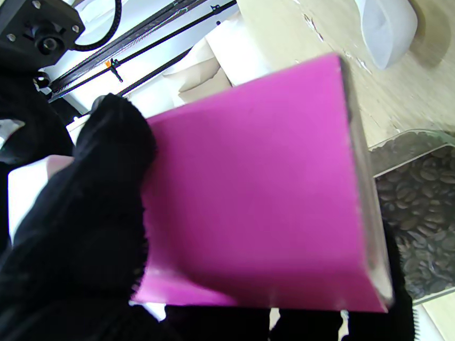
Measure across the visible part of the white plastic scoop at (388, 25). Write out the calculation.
True size ~ 3.6 cm
Endpoints: (362, 32), (418, 18)
Size in pixels = sqrt((418 - 362)**2 + (32 - 18)**2) = 58 px
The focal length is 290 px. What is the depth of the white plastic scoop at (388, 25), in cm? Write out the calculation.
Distance = focal length * true size / size in pixels = 290 * 3.6 / 58 = 18.0 cm
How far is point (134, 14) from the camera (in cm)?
262.2
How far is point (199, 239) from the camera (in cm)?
8.8
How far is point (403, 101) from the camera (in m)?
0.249
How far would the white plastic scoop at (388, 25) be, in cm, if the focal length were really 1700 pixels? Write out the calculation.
Distance = focal length * true size / size in pixels = 1700 * 3.6 / 58 = 105.5 cm
